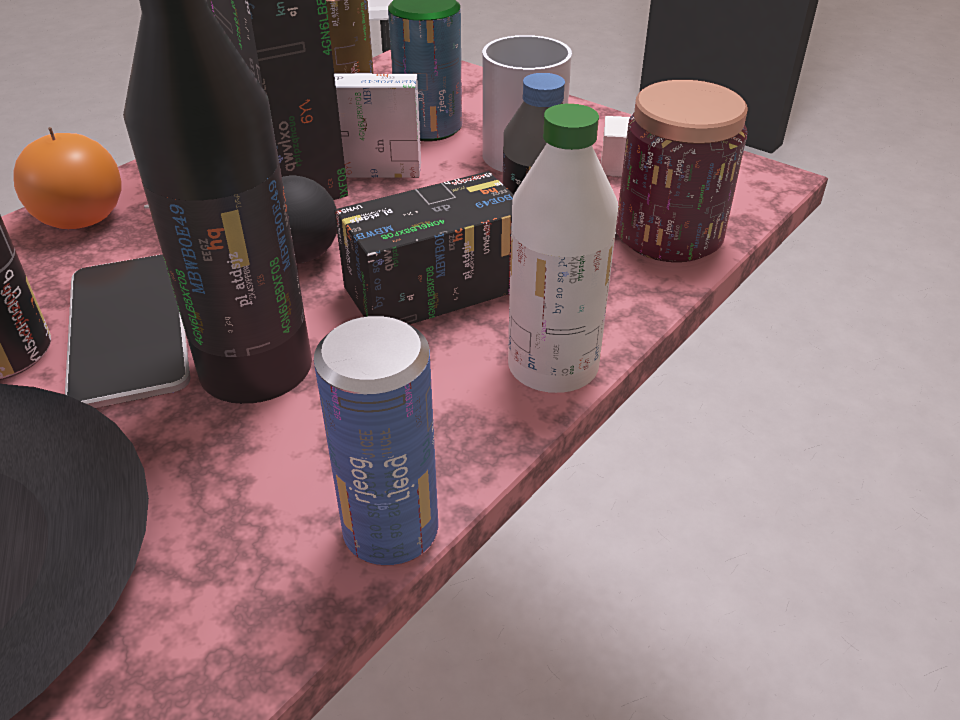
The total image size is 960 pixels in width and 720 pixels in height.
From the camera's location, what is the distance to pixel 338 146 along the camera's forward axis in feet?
2.37

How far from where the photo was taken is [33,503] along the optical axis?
1.605ft

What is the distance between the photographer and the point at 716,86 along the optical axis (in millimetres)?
651

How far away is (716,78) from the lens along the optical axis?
2355mm

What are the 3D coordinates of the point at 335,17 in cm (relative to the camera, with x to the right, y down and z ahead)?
(-14.1, -33.5, 84.0)

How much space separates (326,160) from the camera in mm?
725

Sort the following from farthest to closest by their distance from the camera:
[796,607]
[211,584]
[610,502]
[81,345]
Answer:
[610,502] → [796,607] → [81,345] → [211,584]

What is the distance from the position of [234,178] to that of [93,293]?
23.9 cm

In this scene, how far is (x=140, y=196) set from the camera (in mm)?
756

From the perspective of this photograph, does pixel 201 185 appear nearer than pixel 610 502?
Yes

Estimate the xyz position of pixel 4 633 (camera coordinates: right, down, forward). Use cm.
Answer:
(-23.5, 13.5, 42.5)

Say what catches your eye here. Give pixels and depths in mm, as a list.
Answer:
- box (379, 125): 748 mm
- phone (124, 334): 598 mm

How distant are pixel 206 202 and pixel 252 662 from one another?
23.8 centimetres

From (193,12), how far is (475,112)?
490mm

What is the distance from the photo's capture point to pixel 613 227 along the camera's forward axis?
0.50 meters

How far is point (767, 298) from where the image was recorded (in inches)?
73.49

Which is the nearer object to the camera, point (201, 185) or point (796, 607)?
point (201, 185)

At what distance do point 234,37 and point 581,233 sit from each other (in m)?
0.38
